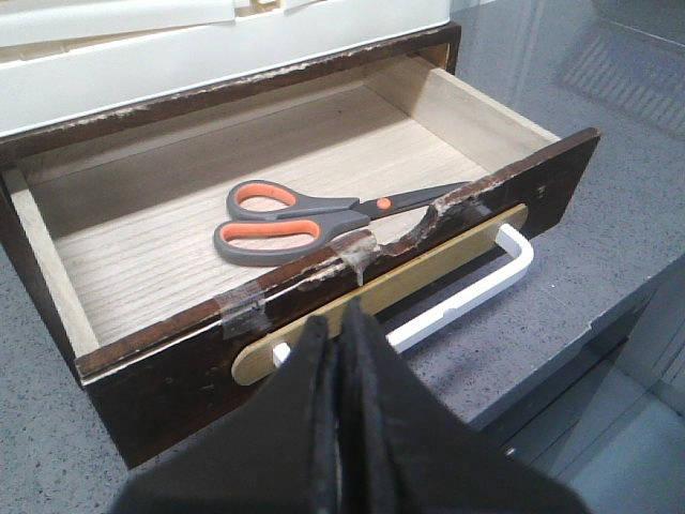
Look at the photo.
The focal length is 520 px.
What's the depth of the spot at pixel (301, 311) in this frame? A rough figure will do.
=> Approx. 246 millimetres.
Work out which of the spot at pixel (590, 256) and the spot at pixel (356, 227) is closer to the camera.
=> The spot at pixel (356, 227).
Estimate the distance between the camera and the spot at pixel (240, 498). A rough figure will do.
=> Approx. 52 millimetres.
